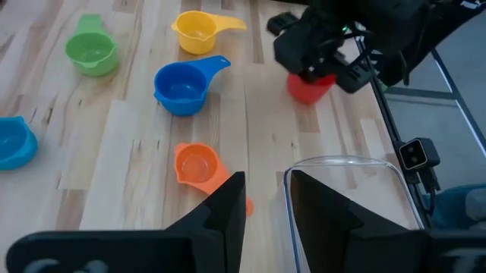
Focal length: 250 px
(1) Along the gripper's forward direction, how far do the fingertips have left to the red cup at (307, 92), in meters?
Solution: 0.333 meters.
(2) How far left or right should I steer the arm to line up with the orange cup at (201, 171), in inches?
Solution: Maybe 2.9 inches to the left.
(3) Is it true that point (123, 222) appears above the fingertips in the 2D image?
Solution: No.
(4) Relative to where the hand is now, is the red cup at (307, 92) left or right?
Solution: For the red cup at (307, 92), it's right.
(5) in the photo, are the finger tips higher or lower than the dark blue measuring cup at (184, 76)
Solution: In the photo, the finger tips appear lower than the dark blue measuring cup at (184, 76).
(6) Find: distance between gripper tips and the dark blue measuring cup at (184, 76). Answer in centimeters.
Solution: 34.4 centimeters.
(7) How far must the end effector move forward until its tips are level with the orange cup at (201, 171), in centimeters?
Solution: 21.9 centimeters from the fingertips.
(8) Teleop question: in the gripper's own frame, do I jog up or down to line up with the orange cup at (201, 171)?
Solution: It's down.
